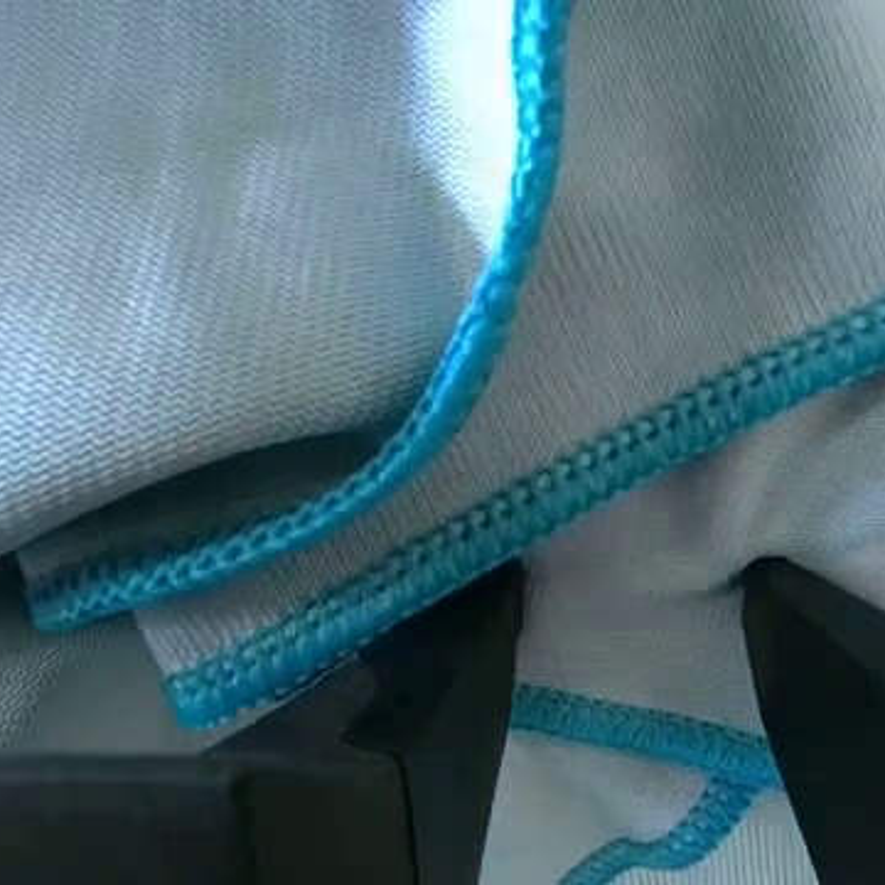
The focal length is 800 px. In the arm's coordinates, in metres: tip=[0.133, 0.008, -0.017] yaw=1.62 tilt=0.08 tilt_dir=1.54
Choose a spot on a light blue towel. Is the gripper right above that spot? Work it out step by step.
Light blue towel: pixel (623, 532)
Where the gripper would land: (631, 589)
Gap right in the image: about -0.003 m
Gap up in the image: about 0.014 m
Image right, in the arm's axes = (cos(yaw), sin(yaw)) = (cos(1.62), sin(1.62)) = (-0.049, 0.999)
Image up, in the arm's axes = (-sin(yaw), cos(yaw)) = (-0.999, -0.049)
Move = gap right * image right + gap up * image up = -0.003 * (-0.049, 0.999) + 0.014 * (-0.999, -0.049) = (-0.014, -0.004) m
Target = tip + move = (0.133, 0.008) + (-0.014, -0.004) = (0.119, 0.004) m
Length of the move = sqrt((-0.014)^2 + (-0.004)^2) = 0.015 m
Lined up (within 0.02 m)? 0.015 < 0.02, so yes
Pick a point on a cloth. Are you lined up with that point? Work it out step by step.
Cloth: pixel (630, 591)
Where the gripper would land: (631, 589)
Gap right in the image: about -0.002 m
Gap up in the image: about 0.005 m
Image right, in the arm's axes = (cos(yaw), sin(yaw)) = (cos(1.62), sin(1.62)) = (-0.049, 0.999)
Image up, in the arm's axes = (-sin(yaw), cos(yaw)) = (-0.999, -0.049)
Move = gap right * image right + gap up * image up = -0.002 * (-0.049, 0.999) + 0.005 * (-0.999, -0.049) = (-0.005, -0.002) m
Target = tip + move = (0.133, 0.008) + (-0.005, -0.002) = (0.128, 0.006) m
Length of the move = sqrt((-0.005)^2 + (-0.002)^2) = 0.005 m
Lined up (within 0.02 m)? 0.005 < 0.02, so yes
